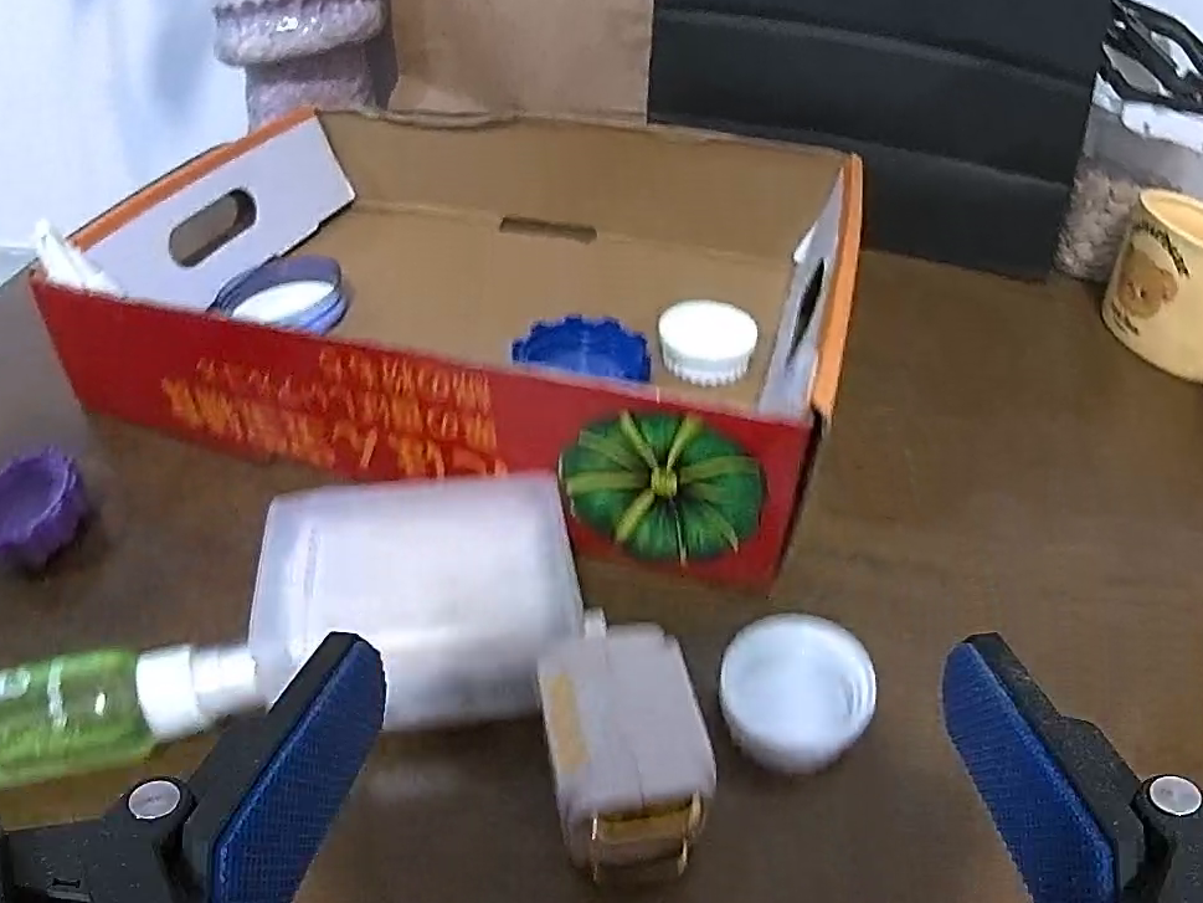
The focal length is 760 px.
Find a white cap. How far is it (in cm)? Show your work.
Position in the image: (709, 340)
Opposite edges: (659, 343), (757, 343)
Size in the image = 757 − 659 = 98 px
Actual size ≈ 4.0 cm
Depth = focal length × actual size ÷ size in the image = 760 × 4.0 ÷ 98 = 31.0 cm
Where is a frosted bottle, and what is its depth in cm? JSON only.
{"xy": [417, 595], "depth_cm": 17.5}
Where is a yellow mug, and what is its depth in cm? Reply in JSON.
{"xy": [1193, 303], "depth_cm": 32.2}
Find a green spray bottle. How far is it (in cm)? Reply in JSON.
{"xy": [57, 716], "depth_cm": 14.0}
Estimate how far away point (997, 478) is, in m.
0.276
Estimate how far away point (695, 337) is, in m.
0.307
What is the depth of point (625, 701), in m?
0.154
